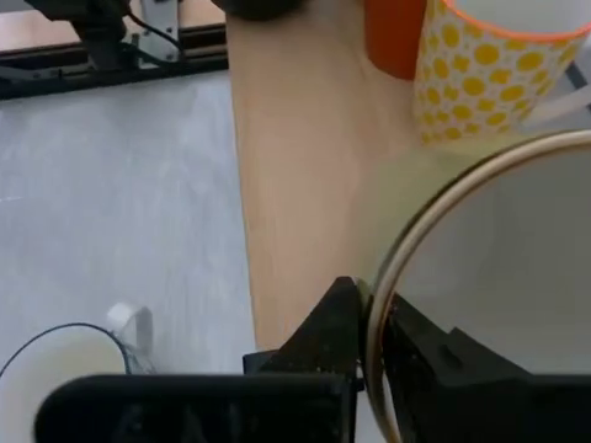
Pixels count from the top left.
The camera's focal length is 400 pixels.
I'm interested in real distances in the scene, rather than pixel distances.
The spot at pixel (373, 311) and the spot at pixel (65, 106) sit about 56.1 centimeters from each other.
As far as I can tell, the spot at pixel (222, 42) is 55.0 centimeters from the camera.
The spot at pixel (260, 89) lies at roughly 31.4 centimeters from the camera.
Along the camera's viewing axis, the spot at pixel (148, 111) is 51.4 centimeters out.
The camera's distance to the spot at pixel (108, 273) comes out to 40.8 centimeters.
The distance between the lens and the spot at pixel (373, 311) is 8.6 centimeters.
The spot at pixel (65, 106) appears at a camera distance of 52.4 centimeters.
